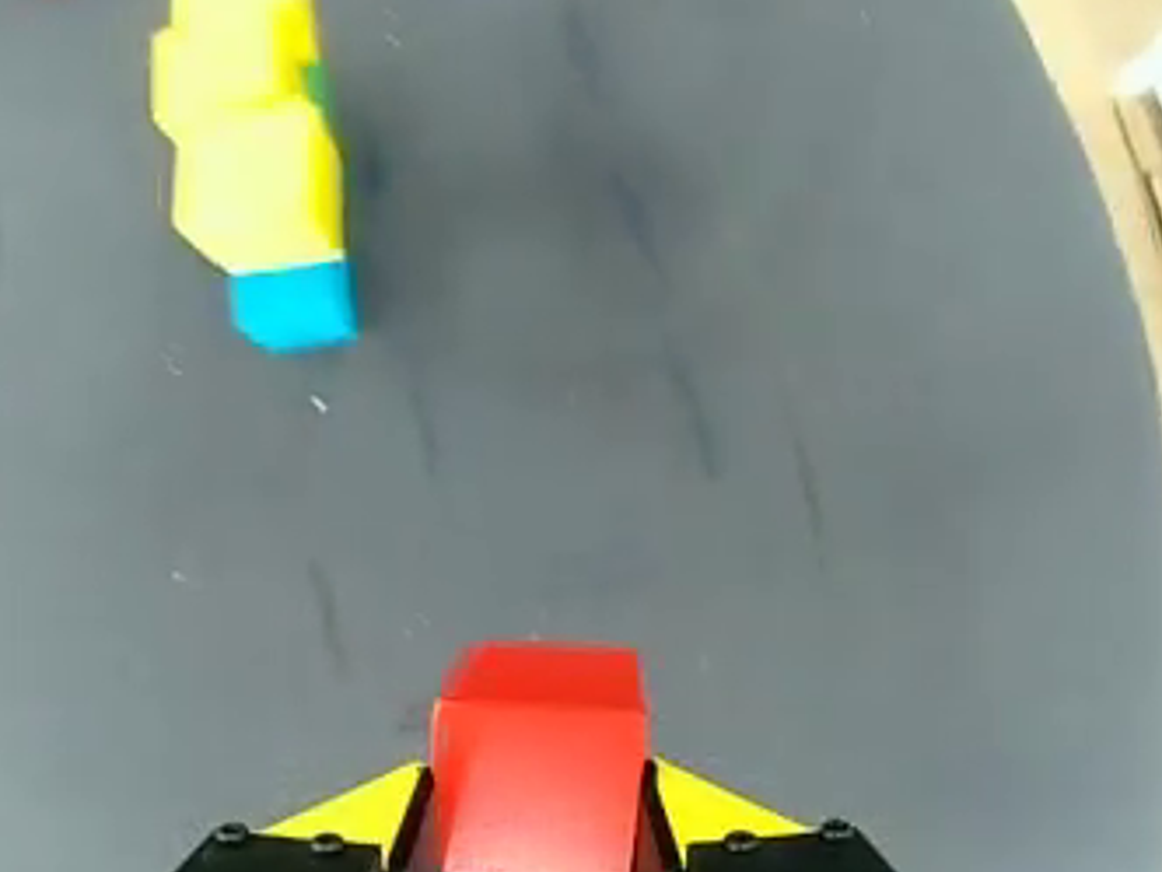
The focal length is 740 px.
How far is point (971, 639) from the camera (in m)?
0.236
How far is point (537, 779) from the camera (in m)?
0.098
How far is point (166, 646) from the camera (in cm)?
22.7
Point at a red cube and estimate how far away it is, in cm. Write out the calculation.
Location: (533, 758)
Edges: (431, 754), (641, 771)
Size in the image = √((641 − 431)² + (771 − 754)²) = 211 px
Actual size ≈ 2.9 cm
Depth = focal length × actual size ÷ size in the image = 740 × 2.9 ÷ 211 = 10.2 cm
